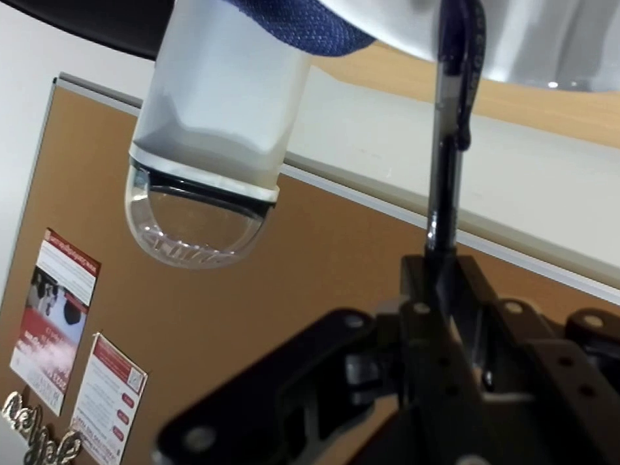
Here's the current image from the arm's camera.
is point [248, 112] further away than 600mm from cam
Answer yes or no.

no

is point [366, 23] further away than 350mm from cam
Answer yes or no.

no

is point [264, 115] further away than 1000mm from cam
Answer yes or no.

no

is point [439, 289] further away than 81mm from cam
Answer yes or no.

yes

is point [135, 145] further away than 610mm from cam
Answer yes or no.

no

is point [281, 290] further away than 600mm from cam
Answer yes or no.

yes

